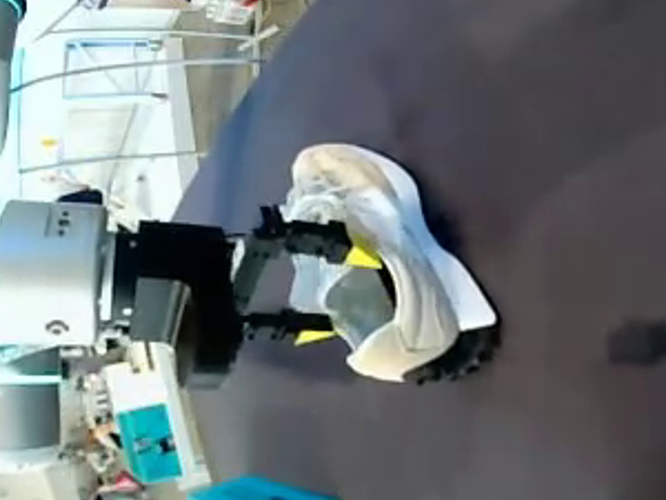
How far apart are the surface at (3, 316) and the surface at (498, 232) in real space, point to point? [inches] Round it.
14

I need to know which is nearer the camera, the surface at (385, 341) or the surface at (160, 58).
surface at (385, 341)

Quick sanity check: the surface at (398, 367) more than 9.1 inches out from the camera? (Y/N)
Y.

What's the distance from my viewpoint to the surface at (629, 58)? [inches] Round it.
10

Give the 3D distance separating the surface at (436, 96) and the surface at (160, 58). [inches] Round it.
136

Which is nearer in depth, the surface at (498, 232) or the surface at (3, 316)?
surface at (3, 316)

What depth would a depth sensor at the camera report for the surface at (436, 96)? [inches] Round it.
16

